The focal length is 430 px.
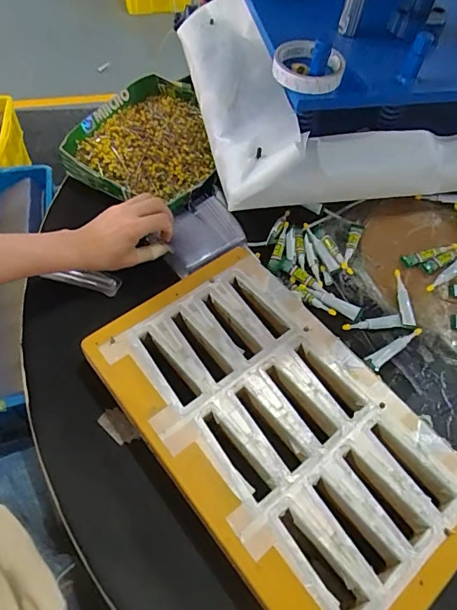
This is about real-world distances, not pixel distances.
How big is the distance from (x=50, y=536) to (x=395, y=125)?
2.121ft

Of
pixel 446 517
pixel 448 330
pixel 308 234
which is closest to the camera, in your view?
pixel 446 517

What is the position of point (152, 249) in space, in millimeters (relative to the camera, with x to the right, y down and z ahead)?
(-95, -70, 540)

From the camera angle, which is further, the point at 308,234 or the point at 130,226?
the point at 308,234

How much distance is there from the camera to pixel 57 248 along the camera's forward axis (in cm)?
47.7

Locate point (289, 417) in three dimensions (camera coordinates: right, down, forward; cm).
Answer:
(6.1, 11.2, 42.8)

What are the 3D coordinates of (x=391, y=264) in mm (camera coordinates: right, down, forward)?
(224, -55, 592)

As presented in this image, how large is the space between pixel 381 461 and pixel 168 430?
20.8 centimetres

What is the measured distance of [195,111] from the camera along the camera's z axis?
711 millimetres

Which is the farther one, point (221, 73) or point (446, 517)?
point (221, 73)

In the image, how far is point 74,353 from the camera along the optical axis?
48.7 cm

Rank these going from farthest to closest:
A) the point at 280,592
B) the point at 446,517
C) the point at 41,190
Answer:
the point at 41,190
the point at 446,517
the point at 280,592

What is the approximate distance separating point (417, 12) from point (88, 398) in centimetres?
72.5

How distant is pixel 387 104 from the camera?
0.569 meters

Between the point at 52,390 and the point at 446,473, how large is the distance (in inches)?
16.22

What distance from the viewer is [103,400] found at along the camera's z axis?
46.3 cm

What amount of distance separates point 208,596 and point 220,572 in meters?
0.021

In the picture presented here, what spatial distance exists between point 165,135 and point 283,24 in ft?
0.806

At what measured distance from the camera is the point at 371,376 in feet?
1.522

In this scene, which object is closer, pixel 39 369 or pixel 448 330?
pixel 39 369

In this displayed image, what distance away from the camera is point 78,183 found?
0.646 meters

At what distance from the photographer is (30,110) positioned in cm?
195.6

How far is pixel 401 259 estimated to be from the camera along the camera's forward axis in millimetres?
594
